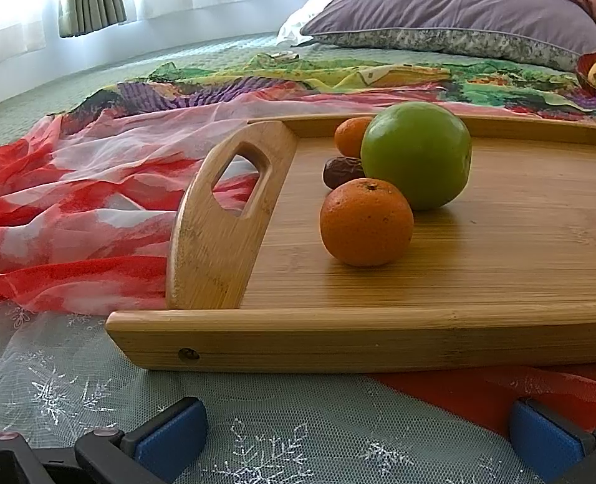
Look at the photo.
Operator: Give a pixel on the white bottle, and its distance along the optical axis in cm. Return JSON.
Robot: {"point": null, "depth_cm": null}
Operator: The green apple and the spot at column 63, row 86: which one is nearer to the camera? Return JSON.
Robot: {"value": "green apple"}
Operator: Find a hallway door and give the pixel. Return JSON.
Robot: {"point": null}
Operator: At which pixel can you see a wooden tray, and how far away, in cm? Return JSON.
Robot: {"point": [489, 329], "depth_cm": 13.8}
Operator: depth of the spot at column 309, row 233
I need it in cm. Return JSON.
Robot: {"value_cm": 23.4}
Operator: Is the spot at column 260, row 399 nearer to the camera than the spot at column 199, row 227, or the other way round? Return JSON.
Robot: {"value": "spot at column 260, row 399"}
